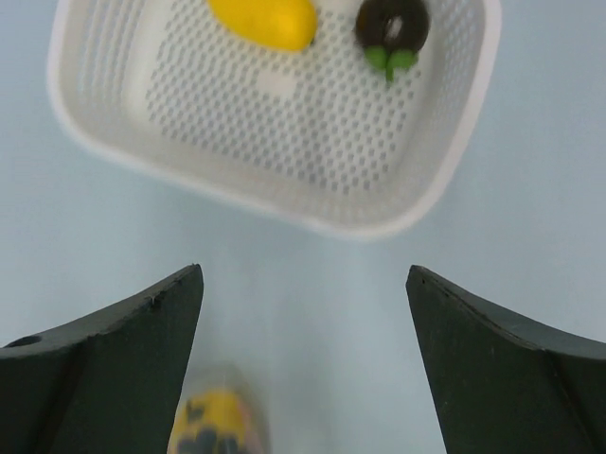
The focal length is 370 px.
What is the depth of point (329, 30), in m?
0.363
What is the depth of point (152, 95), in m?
0.389
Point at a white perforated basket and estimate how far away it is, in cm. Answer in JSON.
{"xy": [301, 137], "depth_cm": 37.7}
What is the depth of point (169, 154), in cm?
37.7
